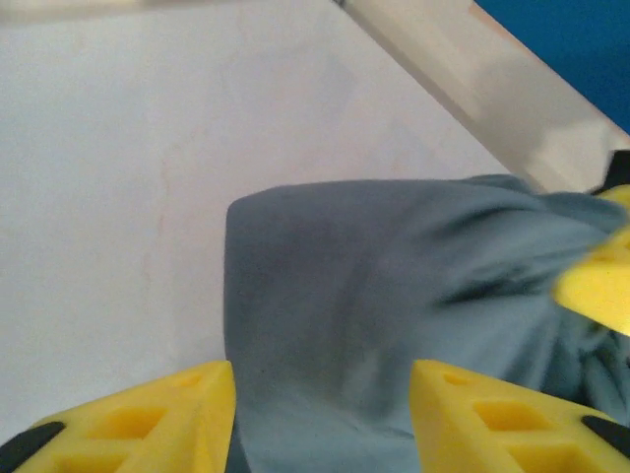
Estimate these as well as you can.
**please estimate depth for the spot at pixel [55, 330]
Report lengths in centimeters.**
Estimated at 29.1 cm.

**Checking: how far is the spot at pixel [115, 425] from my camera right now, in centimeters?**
It's roughly 6.9 cm from the lens.

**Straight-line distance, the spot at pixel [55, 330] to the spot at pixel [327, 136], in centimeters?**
approx 36.9 cm

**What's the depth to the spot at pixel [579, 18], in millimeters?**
That's 534 mm.

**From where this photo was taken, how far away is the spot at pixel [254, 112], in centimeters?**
Approximately 48.8 cm.

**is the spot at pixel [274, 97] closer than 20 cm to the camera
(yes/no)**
No

